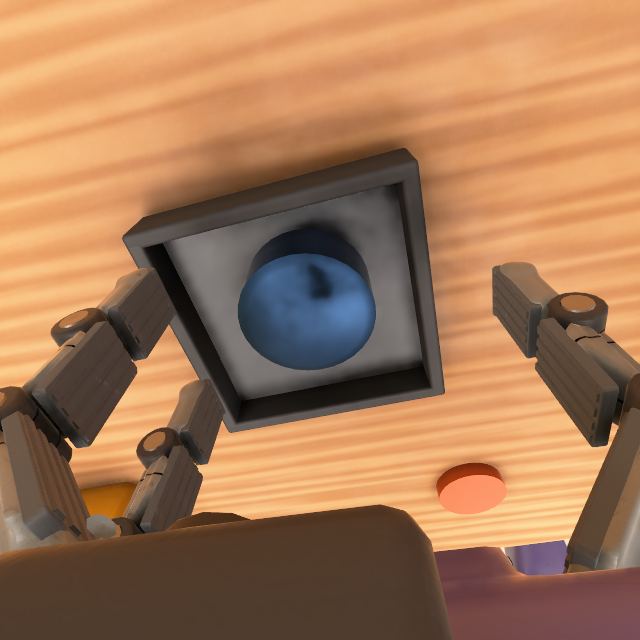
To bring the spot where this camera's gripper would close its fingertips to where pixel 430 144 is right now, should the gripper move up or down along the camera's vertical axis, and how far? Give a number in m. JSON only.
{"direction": "up", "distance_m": 0.084}

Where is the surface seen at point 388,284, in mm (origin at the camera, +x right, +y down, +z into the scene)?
(37, -19, 220)

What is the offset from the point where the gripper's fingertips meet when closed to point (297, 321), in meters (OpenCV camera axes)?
(-0.017, -0.002, 0.038)

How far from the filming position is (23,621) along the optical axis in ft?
0.08

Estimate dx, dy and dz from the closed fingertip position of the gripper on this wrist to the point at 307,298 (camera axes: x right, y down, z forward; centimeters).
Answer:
(-1.2, -1.2, 3.1)

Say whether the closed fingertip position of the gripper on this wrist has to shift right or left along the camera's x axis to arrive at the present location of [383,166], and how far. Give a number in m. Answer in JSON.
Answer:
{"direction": "right", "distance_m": 0.020}

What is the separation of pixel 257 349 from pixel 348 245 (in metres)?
0.07

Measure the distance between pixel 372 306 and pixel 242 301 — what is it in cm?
6.1

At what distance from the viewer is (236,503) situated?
1.127 feet

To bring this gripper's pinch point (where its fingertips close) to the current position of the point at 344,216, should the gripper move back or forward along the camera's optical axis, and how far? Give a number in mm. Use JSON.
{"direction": "forward", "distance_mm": 45}

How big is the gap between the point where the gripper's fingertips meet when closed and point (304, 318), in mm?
39

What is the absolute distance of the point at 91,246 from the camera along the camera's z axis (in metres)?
0.22

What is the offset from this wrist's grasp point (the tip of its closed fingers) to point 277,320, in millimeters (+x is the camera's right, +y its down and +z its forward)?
(-26, -2, 38)

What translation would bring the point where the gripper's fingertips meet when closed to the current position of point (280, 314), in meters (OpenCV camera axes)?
(-0.025, -0.005, 0.036)

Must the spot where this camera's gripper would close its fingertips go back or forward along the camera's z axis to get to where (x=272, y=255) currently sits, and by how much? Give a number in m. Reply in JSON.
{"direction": "forward", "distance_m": 0.029}

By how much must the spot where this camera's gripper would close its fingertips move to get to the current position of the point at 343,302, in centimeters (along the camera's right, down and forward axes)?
(0.5, -1.1, 3.2)

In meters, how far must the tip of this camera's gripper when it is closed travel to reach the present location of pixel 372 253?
0.07

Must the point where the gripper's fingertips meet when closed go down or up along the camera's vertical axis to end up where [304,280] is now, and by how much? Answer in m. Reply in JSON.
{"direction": "up", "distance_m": 0.020}

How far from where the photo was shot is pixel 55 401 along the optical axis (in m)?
0.09

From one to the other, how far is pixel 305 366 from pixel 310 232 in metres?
0.07
